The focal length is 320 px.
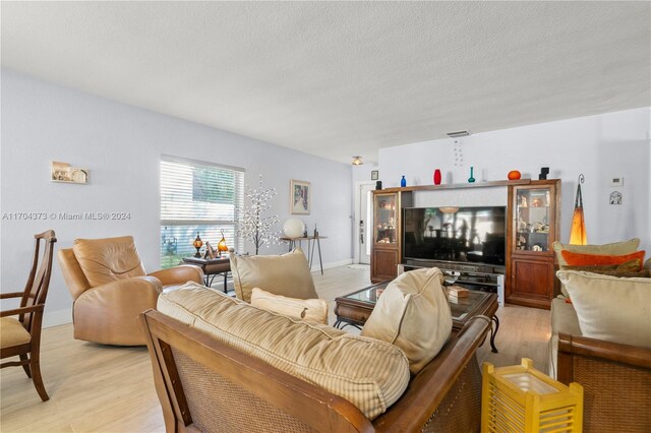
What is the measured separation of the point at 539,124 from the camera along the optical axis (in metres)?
4.32

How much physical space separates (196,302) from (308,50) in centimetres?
215

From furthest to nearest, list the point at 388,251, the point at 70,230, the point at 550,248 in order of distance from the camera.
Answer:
1. the point at 388,251
2. the point at 550,248
3. the point at 70,230

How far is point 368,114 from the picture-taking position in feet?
13.0

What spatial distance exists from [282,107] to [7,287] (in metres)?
3.21

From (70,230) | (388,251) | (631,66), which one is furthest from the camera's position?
(388,251)

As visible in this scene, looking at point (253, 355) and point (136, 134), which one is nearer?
point (253, 355)

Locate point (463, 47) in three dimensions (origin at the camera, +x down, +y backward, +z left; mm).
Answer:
(-1289, -2451, -1049)

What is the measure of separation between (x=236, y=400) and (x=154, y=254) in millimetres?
3684

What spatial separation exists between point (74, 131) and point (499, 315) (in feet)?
16.5

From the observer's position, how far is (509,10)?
2.04 meters

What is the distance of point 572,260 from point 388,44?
2.24 metres

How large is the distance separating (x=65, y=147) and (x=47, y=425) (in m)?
2.68

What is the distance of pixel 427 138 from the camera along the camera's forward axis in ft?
16.8

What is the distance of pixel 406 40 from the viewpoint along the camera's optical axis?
236 cm

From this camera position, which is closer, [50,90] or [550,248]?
[50,90]

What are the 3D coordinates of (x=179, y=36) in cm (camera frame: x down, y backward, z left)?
(-130, -232, 105)

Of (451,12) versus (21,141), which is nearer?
(451,12)

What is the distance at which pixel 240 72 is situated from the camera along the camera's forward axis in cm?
288

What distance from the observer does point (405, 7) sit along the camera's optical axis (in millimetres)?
2014

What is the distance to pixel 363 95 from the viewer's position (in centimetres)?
338

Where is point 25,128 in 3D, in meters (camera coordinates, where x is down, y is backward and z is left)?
(-0.84, -3.06, 2.85)

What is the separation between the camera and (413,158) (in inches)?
213
